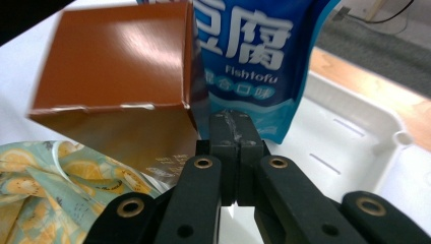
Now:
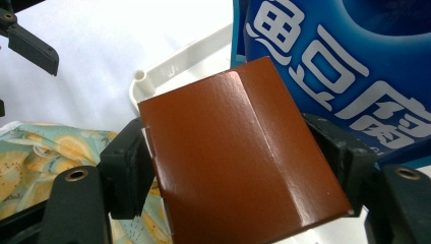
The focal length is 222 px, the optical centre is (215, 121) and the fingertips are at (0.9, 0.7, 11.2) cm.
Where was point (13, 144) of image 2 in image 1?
out of view
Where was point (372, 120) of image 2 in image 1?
[248, 46]
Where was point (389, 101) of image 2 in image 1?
[246, 22]
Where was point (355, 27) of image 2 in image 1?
out of view
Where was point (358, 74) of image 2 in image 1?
[220, 11]
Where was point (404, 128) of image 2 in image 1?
[268, 43]
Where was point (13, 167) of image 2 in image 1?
out of view
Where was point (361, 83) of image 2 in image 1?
[225, 18]
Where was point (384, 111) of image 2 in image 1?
[249, 33]
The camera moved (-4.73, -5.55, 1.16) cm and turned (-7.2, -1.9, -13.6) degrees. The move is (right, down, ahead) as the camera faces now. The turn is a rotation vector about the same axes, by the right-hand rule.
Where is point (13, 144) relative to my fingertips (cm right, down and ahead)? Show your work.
Match in image 1: out of view, so can't triangulate
Depth by eye: about 20.4 cm
Right of the camera = (x - centre x) * depth / focal length = (13 - 215) * 20.4 / 222 = -18.6 cm
Down from the camera = (y - centre y) * depth / focal length = (144 - 121) * 20.4 / 222 = 2.1 cm
Offset = (right, down, depth) - fingertips = (-18.6, 2.1, 20.4) - (0.9, 0.7, 11.2) = (-19.5, 1.4, 9.2) cm
Is that point where the fingertips would close? no
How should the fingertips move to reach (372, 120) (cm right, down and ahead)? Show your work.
Match in image 1: (248, 46)
Lens distortion: small
With the camera's turn undone = (248, 46) rotated by (7.2, 1.9, 13.6) degrees = (279, 25)
Shift in y = 25 - 120 = -95 px
Pixels from centre = 25 - 121 = -96 px
Depth = (focal length * move down - pixels from centre * move ahead) / shift = (222 * (-5.55) - (-96) * 1.16) / (-95) = (-1232.1 - (-111.36)) / (-95) = -1120.74 / (-95) = 11.8 cm
Right of the camera: about 8.5 cm
Down from the camera: about -0.1 cm
Offset = (right, down, depth) - fingertips = (8.5, -0.1, 11.8) - (0.9, 0.7, 11.2) = (7.6, -0.8, 0.6) cm
Is that point where the fingertips would close? no
